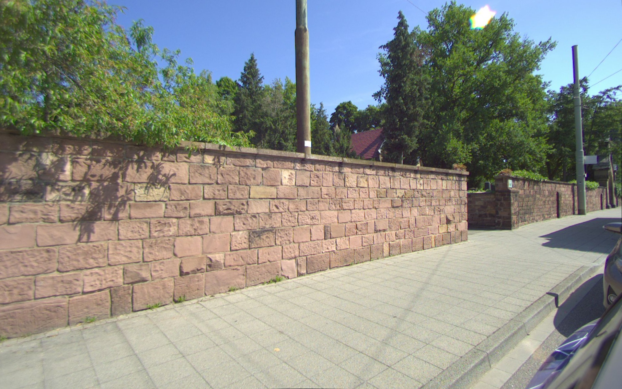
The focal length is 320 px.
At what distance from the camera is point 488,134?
110ft

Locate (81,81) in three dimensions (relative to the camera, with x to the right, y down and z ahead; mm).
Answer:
(-2352, -1099, 3349)

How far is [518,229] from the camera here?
12.3m

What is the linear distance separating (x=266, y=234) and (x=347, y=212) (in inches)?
72.6

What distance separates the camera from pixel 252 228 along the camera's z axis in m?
4.62

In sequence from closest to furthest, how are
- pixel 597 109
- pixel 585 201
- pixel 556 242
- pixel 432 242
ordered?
pixel 432 242 → pixel 556 242 → pixel 585 201 → pixel 597 109

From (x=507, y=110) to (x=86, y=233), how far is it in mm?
39841

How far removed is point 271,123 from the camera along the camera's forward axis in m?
24.5

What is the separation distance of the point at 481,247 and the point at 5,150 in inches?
349

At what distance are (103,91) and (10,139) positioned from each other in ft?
3.14

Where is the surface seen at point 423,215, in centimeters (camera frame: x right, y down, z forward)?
(280, 57, 775)

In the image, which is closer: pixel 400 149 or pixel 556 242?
pixel 556 242

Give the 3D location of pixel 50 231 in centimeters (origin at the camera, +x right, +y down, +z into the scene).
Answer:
(-254, 39, 319)

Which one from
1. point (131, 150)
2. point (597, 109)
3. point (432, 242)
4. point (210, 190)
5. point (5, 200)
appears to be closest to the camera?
point (5, 200)

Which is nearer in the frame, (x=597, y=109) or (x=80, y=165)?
(x=80, y=165)

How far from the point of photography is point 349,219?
6027 millimetres

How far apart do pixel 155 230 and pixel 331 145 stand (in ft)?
83.3

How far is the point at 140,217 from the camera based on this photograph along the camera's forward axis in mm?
3725

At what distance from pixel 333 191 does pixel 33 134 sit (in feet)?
13.5

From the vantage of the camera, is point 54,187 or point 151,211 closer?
point 54,187

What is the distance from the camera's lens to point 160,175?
3854 millimetres

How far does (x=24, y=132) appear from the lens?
290 cm

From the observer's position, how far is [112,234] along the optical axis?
352cm
